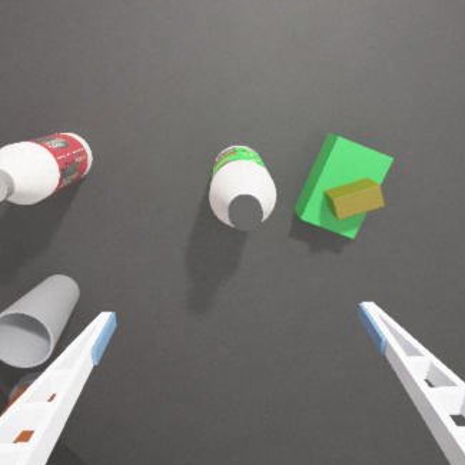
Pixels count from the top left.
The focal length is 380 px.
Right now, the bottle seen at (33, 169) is 0.319 meters from the gripper tips.
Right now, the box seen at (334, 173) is 0.370 meters from the gripper tips.
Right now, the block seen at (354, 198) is 0.338 meters from the gripper tips.
